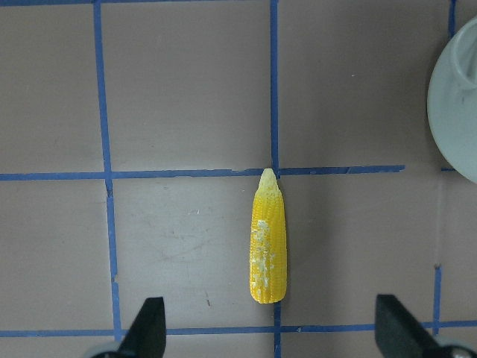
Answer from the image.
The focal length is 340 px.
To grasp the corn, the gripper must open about five centimetres.
